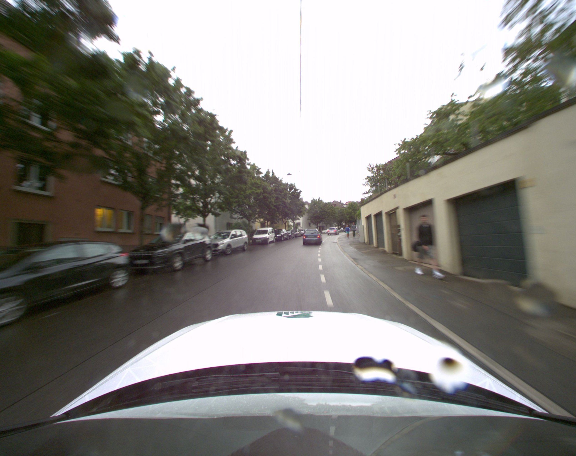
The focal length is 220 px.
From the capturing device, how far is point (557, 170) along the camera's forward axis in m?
3.55

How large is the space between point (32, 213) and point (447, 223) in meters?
16.0

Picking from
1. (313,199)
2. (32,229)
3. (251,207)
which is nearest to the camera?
(32,229)

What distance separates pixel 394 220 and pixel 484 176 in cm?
647

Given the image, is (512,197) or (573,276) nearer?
(573,276)

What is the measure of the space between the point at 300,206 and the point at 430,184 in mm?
33332

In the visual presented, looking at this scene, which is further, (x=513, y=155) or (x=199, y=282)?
(x=199, y=282)

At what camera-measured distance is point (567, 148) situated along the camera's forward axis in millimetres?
3388

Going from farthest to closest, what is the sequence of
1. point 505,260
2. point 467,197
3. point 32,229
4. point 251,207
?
point 251,207, point 32,229, point 467,197, point 505,260

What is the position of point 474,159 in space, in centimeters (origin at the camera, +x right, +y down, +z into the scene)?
(460, -165, 534)

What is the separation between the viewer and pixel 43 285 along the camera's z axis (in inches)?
179

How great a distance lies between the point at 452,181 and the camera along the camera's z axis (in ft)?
20.4

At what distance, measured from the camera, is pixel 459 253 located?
6499 mm

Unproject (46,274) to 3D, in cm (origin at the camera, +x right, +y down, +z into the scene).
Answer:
(-498, 95, 462)

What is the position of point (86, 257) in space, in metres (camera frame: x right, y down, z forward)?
(-5.00, 0.73, 5.54)

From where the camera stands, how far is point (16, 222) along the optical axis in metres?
9.08

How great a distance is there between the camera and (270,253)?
13.4 m

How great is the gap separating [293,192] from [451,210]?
116 feet

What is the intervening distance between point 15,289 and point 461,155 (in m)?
10.4

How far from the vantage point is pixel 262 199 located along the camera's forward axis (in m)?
27.5

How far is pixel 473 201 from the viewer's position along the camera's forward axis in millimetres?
5791

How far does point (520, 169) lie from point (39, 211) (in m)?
16.5

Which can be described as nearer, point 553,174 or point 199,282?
point 553,174
